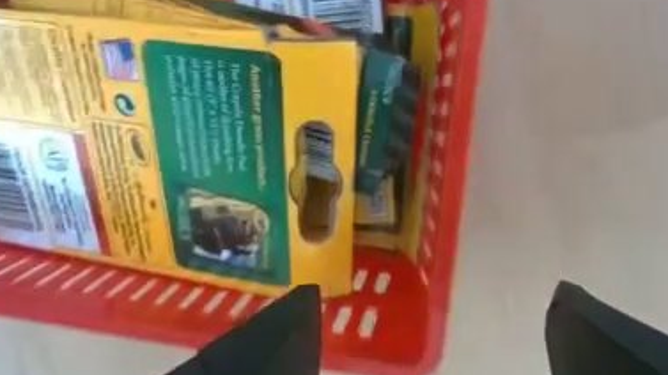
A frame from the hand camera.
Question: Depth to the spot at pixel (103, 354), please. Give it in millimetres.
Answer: About 217 millimetres.

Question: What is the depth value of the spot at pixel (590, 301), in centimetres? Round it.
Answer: About 9 centimetres.

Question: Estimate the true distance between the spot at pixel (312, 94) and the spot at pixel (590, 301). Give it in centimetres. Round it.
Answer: About 9 centimetres.

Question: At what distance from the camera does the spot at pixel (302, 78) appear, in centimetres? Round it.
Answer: About 15 centimetres.

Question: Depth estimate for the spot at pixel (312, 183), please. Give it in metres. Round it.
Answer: About 0.16 metres.

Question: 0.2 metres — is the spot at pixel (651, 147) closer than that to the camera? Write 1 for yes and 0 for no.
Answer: 1

